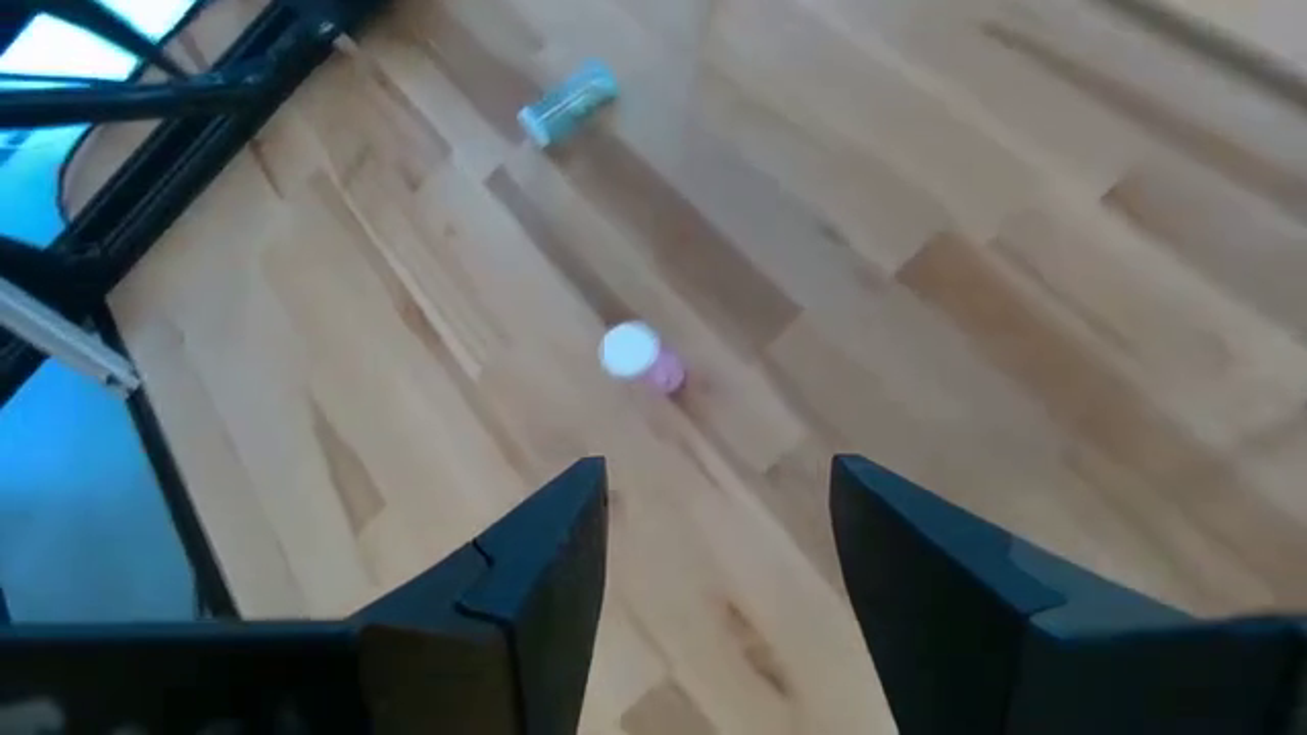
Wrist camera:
From the camera, how far is the pink bottle? Report lengths in m. A rough figure will do. Leave out the unit. 0.32
Please check if the pink bottle's width goes beyond 0.011 m. Reply YES or NO. YES
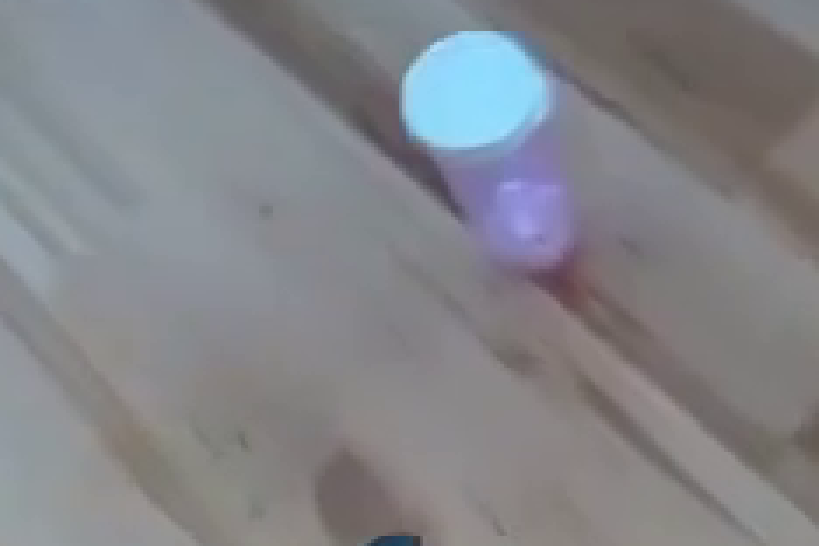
From the camera, how far is the red-pink medicine bottle? Report lengths in m. A rough figure will do. Leave out the unit. 0.21
Please check if the red-pink medicine bottle's width goes beyond 0.0098 m. Reply YES or NO. YES
